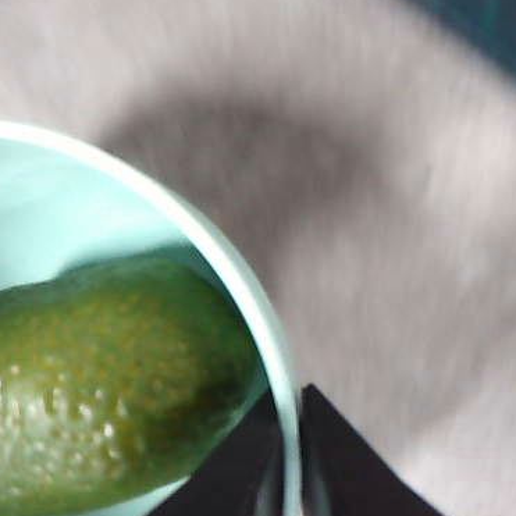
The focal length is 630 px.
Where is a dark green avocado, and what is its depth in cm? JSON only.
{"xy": [77, 391], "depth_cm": 11.9}
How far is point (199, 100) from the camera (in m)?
0.168
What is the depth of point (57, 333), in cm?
12.4
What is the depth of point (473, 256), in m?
0.157
